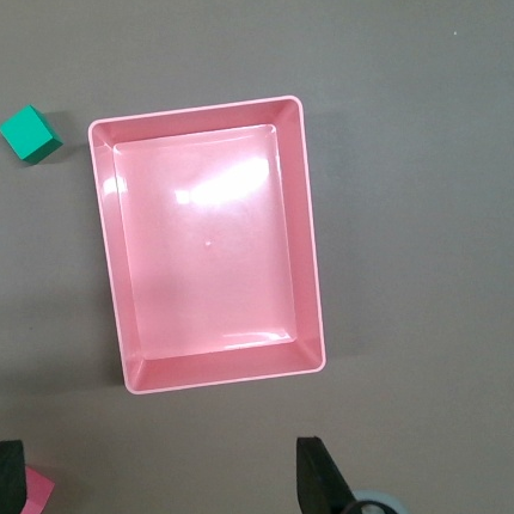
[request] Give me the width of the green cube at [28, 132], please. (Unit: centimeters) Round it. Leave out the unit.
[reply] 5
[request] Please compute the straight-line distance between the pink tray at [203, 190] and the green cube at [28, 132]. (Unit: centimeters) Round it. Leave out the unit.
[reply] 23
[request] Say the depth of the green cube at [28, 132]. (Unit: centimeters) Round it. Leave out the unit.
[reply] 56
